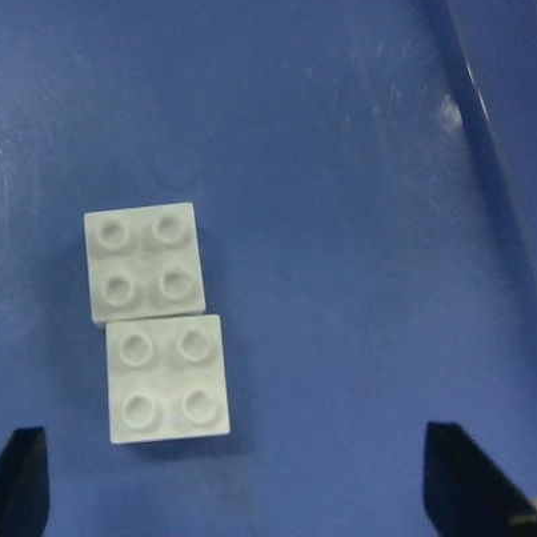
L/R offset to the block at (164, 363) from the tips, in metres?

It comes to 0.018 metres left.

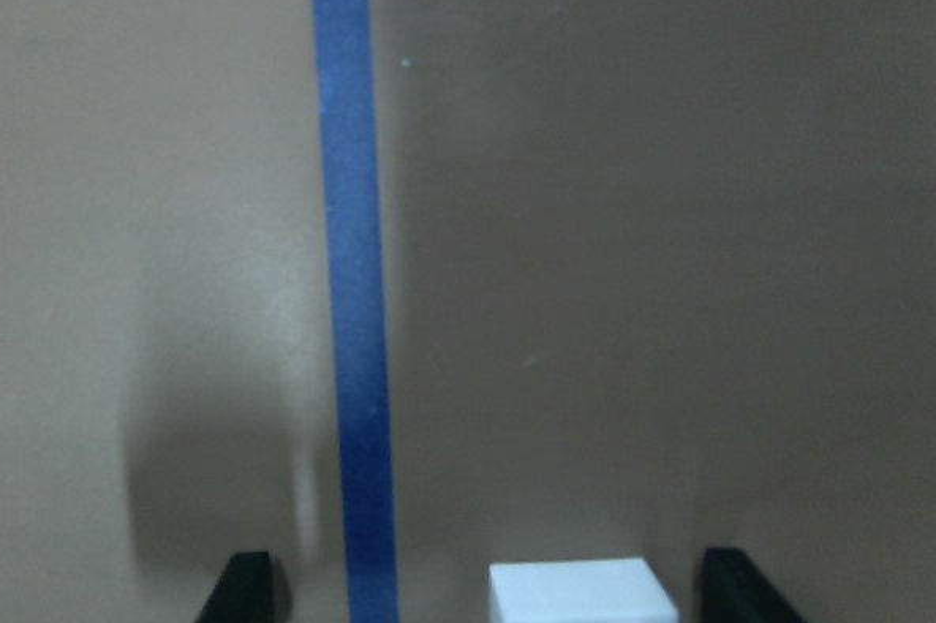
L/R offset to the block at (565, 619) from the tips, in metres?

It comes to 0.012 metres right.

